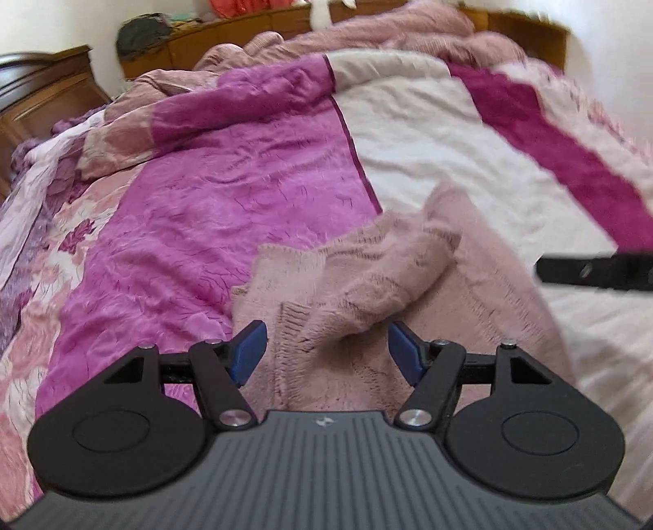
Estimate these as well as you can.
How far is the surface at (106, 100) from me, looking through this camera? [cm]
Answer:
The distance from the camera to the surface at (106, 100) is 120.5 cm.
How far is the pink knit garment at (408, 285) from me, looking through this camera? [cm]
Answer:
The distance from the camera to the pink knit garment at (408, 285) is 17.0 cm.
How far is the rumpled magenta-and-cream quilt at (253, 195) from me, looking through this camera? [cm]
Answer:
The distance from the camera to the rumpled magenta-and-cream quilt at (253, 195) is 39.2 cm.
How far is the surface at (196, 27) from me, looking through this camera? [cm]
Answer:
The distance from the camera to the surface at (196, 27) is 159.1 cm.
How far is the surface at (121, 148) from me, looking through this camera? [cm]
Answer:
The distance from the camera to the surface at (121, 148) is 52.0 cm.
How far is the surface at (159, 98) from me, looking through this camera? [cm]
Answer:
The distance from the camera to the surface at (159, 98) is 67.8 cm.
